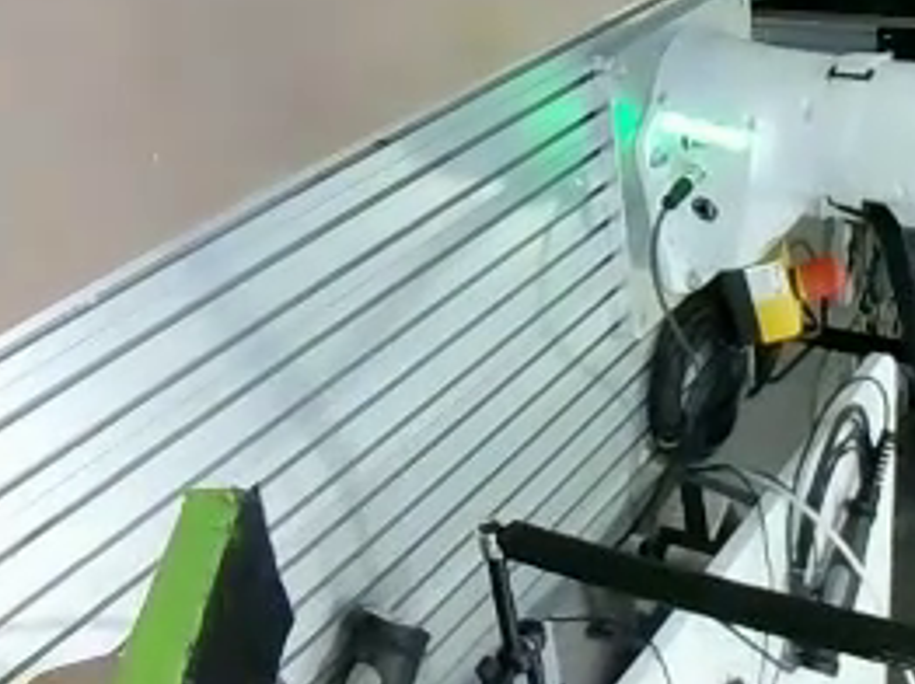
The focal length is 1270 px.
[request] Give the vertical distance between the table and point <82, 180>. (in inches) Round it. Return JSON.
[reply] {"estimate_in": 0}
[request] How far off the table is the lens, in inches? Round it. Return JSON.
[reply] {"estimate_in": 14}
